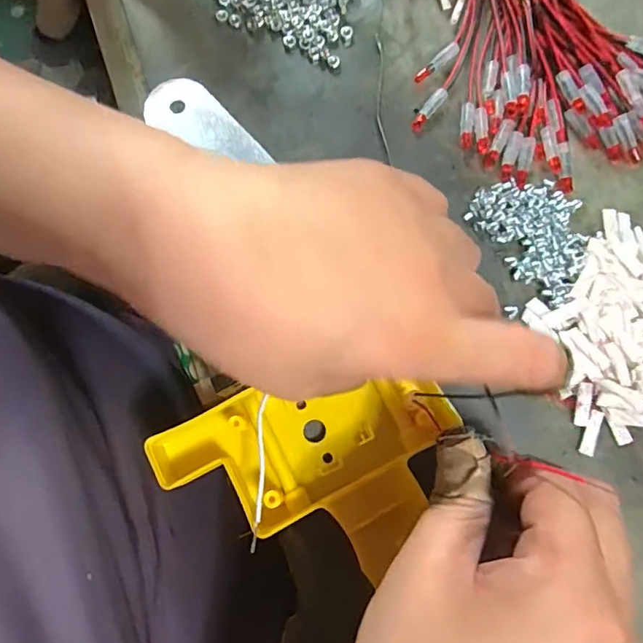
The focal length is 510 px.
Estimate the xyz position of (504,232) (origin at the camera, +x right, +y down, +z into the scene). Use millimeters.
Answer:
(94, -46, 263)

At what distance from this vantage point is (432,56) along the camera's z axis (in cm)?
28.2

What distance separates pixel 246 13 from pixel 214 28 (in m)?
0.02

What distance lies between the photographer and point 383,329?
5.91 inches

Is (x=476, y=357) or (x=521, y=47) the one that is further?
(x=521, y=47)

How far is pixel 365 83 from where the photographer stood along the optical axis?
275mm

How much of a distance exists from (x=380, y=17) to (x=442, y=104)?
6.5cm

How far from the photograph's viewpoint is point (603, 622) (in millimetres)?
135

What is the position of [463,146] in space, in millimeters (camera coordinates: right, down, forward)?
(76, -94, 272)

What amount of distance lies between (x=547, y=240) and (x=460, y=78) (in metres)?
0.10

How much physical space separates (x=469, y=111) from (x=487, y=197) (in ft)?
0.16

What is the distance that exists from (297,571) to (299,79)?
253 millimetres

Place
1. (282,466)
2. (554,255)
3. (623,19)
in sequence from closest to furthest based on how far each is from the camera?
(282,466) < (554,255) < (623,19)

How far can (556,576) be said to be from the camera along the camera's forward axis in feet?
0.47

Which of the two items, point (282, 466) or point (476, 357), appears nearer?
point (476, 357)

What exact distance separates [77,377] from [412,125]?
8.54 inches

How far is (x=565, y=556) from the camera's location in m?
0.14

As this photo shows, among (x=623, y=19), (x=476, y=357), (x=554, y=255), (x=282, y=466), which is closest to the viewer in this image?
(x=476, y=357)

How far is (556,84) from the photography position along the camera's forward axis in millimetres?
275

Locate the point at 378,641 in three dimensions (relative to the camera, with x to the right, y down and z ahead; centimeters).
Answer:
(1.7, 9.7, 15.6)

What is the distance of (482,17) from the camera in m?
0.28

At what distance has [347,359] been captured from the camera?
15.8cm

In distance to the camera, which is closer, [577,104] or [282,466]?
[282,466]
